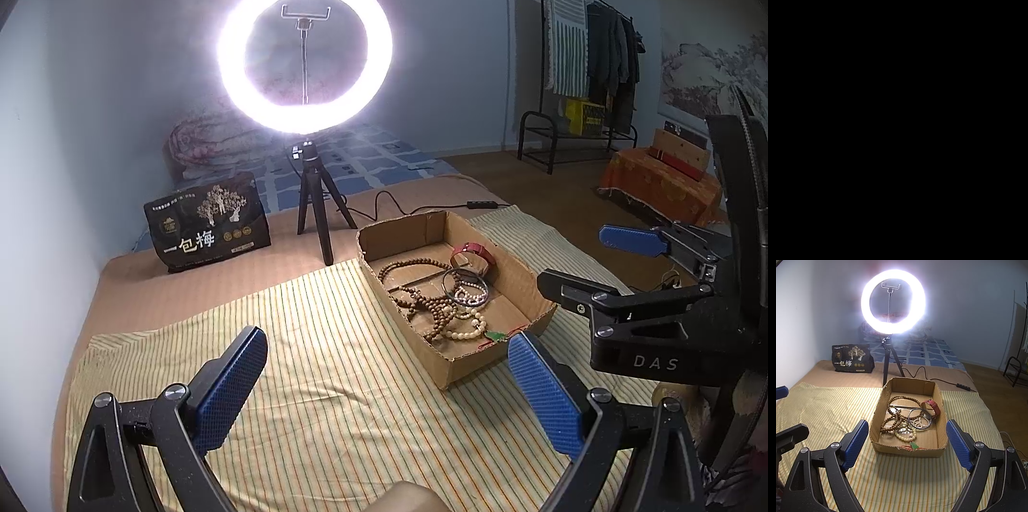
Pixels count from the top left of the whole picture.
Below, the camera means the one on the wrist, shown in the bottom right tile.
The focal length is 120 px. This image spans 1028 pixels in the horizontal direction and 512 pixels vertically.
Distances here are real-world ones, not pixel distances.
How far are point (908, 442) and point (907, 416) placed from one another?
90 millimetres

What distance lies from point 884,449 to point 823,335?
0.857 m

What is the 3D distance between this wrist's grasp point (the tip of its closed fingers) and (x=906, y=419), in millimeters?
206

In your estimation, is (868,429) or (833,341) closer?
(868,429)

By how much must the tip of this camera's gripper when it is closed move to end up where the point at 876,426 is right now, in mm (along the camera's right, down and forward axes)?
(-70, 60, 155)

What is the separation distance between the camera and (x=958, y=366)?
0.723 m

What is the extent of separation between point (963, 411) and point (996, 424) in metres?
0.653

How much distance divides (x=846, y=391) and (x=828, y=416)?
0.139m

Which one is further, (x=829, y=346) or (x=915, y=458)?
(x=829, y=346)

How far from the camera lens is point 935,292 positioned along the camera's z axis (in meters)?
1.185

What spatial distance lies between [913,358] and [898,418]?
56.1 cm

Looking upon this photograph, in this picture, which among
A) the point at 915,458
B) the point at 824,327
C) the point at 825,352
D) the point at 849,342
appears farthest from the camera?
the point at 849,342

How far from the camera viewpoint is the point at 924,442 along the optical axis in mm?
275

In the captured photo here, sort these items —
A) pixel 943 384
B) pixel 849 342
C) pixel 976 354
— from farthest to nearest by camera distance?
pixel 976 354 > pixel 849 342 > pixel 943 384

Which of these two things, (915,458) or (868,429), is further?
(915,458)

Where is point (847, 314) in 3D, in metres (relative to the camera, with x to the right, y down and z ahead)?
(-0.515, -0.665, 0.894)

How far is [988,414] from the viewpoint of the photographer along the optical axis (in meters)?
0.356

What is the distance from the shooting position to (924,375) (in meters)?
0.586

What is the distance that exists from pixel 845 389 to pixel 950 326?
62.13 inches

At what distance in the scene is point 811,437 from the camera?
25.9cm

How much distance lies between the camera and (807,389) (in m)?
0.447

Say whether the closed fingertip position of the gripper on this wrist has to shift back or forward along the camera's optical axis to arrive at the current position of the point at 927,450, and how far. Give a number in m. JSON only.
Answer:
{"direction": "forward", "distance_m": 0.078}

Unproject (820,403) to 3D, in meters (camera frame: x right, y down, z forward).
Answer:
(-0.317, 0.067, 0.379)

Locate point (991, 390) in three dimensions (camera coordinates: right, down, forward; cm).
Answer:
(100.8, 3.9, 108.0)

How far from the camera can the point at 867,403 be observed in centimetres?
40.2

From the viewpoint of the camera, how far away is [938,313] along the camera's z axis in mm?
1353

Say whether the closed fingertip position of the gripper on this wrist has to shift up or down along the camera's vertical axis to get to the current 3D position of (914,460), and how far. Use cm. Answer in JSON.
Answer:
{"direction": "down", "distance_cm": 13.5}
